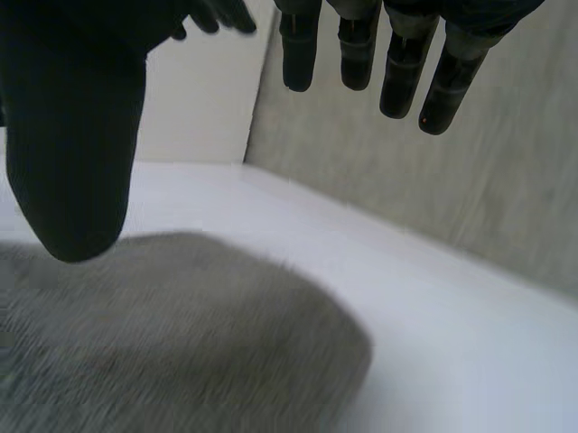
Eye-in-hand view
Q1. Does the camera see point <406, 181> from a shorter distance than point <495, 115>? (yes/no)
A1. no

Q2. Work out how far point <231, 96> is from the camera's viewpoint.
A2. 86 cm

Q3. Estimate how far from the lens point <473, 276> is.
A3. 55 cm

Q4. Distance from camera to point <479, 315>: does it exceed 90 cm? (yes/no)
A4. no

